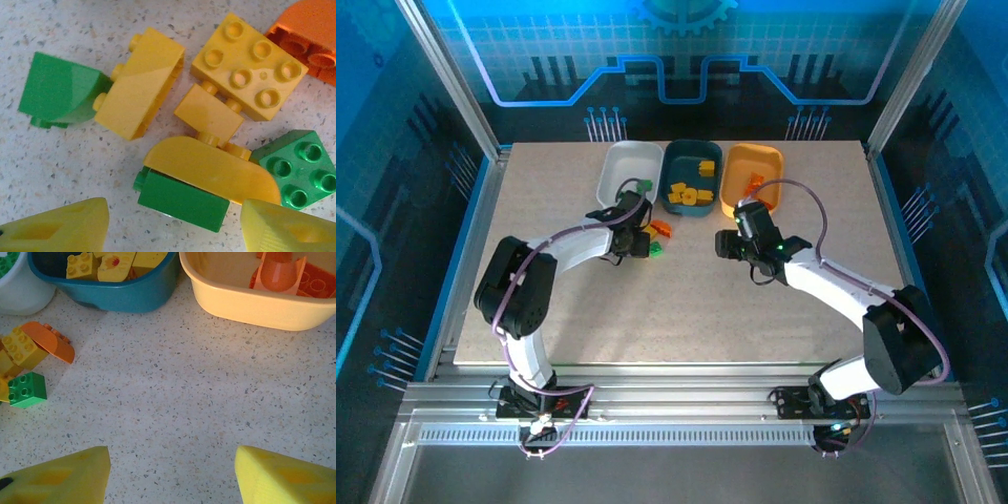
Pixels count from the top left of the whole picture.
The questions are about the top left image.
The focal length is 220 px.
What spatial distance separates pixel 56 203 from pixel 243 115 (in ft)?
0.398

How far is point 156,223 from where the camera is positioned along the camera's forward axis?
0.128 meters

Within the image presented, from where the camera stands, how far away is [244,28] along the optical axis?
0.103m

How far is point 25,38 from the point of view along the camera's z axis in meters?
0.131

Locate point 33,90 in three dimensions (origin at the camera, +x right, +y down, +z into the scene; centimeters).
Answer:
(-6.0, -1.6, 9.8)

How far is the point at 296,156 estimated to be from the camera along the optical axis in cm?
10.4

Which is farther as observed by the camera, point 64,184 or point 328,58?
point 64,184

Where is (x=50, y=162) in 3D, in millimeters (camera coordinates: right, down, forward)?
(-70, 22, 131)

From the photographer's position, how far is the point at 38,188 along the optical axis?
13.1 cm

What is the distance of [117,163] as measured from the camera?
129 millimetres

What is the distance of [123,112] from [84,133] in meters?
0.045

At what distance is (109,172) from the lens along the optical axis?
0.129m

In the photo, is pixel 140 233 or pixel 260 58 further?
pixel 140 233

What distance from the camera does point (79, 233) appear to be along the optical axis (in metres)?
0.067

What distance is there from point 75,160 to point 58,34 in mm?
75

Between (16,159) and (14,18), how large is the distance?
0.274 feet
